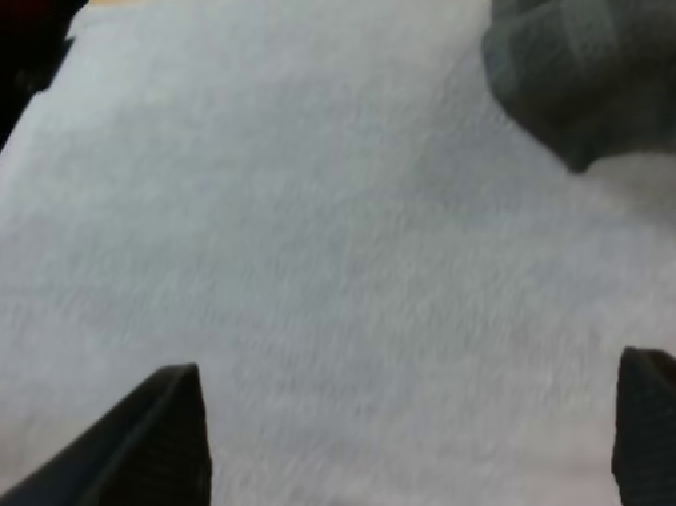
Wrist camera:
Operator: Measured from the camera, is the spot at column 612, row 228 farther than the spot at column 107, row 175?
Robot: no
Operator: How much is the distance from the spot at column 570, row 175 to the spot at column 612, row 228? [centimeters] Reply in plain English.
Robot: Taking depth into account, the spot at column 570, row 175 and the spot at column 612, row 228 are 4.8 centimeters apart.
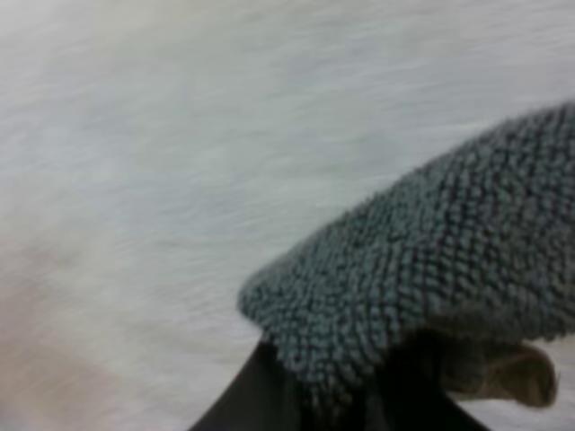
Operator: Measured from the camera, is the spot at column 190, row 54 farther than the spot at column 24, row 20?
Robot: no
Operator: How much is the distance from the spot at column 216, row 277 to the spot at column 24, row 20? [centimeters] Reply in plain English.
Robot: Taking depth into account, the spot at column 216, row 277 and the spot at column 24, row 20 are 34.8 centimeters apart.
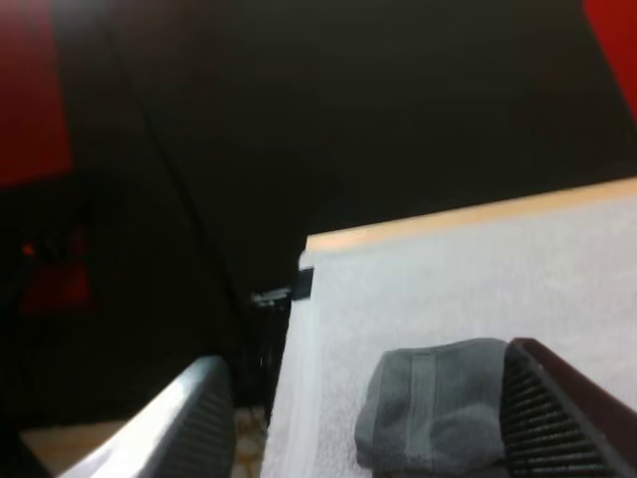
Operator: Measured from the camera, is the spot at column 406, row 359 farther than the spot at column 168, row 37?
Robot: no
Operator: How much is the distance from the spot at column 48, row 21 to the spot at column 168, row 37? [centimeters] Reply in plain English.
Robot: Taking depth into account, the spot at column 48, row 21 and the spot at column 168, row 37 are 22.3 centimeters apart.
